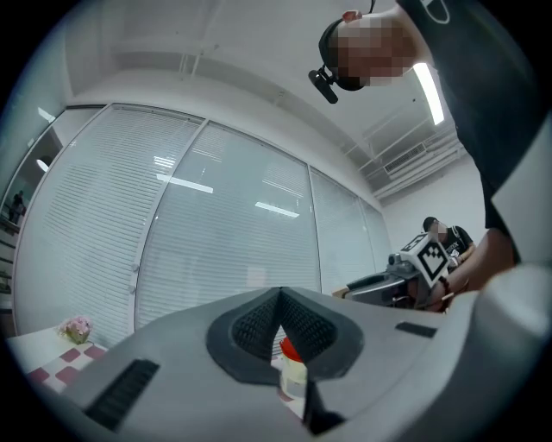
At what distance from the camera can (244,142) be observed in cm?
103.8

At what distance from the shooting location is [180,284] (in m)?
0.486

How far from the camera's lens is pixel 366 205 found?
202.2 centimetres

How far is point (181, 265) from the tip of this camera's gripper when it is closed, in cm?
63.7

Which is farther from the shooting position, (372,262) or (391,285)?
(372,262)

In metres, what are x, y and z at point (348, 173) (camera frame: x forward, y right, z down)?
(2.045, 1.236, -0.839)

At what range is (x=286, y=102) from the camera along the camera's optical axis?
1698 millimetres

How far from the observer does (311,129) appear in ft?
6.585

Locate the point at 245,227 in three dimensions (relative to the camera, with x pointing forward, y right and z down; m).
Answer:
(0.764, -0.193, 0.035)

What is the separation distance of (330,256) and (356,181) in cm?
184.2

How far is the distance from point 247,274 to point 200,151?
0.888 meters

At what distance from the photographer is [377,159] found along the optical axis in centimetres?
237.7

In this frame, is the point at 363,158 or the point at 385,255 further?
the point at 363,158

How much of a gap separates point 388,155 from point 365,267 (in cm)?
269.4

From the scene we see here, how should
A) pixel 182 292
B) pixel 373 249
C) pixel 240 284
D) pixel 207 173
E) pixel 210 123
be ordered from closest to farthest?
pixel 182 292, pixel 240 284, pixel 207 173, pixel 210 123, pixel 373 249

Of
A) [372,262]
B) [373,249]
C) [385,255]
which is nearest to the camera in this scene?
[372,262]

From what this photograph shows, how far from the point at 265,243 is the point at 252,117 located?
1435 mm

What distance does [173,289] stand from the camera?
0.460 meters

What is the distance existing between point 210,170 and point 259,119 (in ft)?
3.422

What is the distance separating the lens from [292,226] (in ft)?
3.127

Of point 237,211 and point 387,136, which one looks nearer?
point 237,211

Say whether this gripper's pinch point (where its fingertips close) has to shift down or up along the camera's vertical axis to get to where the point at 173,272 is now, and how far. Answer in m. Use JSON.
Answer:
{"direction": "down", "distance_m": 0.183}

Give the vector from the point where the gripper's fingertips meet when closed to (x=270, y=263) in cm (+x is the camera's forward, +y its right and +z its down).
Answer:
(64.8, -5.1, 20.0)

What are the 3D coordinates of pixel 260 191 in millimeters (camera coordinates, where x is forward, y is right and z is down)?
(927, -121, -222)

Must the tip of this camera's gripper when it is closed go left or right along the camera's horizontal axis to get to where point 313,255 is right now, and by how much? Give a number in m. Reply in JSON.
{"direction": "right", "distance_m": 0.266}

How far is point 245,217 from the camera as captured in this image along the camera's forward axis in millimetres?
786

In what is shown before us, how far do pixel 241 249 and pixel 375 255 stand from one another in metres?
1.868
